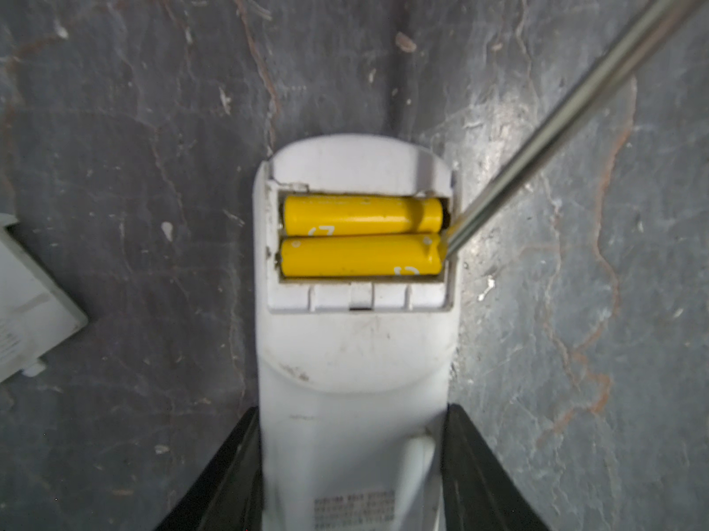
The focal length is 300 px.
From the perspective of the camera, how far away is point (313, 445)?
8.4 cm

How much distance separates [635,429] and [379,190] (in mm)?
126

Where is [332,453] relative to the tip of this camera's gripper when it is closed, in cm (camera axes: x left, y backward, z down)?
(0.5, 1.0, 0.1)

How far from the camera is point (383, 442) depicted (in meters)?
0.087

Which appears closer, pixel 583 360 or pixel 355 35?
pixel 355 35

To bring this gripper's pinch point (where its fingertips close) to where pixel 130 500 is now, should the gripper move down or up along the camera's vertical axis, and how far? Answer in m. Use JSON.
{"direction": "down", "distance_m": 0.029}

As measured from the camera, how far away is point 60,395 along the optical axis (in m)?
0.099

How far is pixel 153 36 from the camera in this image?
8.2 centimetres

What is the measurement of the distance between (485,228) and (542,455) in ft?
0.268

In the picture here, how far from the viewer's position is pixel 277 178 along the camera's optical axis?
7.3 cm

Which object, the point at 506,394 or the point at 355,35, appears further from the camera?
the point at 506,394

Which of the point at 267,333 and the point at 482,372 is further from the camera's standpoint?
the point at 482,372

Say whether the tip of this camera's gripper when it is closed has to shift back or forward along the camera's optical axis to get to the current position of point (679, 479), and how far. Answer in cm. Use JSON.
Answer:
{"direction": "forward", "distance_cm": 1.9}

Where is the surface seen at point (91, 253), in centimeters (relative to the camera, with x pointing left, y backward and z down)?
(8.2, -9.2, -0.4)

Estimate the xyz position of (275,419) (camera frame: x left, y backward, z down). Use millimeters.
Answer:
(22, -83, 40)

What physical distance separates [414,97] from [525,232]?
0.053 meters

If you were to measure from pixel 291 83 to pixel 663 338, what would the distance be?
147 mm

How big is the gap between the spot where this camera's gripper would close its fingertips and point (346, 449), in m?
0.010

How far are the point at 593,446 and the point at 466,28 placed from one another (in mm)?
140

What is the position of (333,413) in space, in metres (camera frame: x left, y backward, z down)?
(0.006, -0.083, 0.038)

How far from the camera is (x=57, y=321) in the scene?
0.297 ft

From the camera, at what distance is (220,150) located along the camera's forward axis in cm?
8.8

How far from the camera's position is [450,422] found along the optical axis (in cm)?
8.7

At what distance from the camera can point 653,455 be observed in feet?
0.368
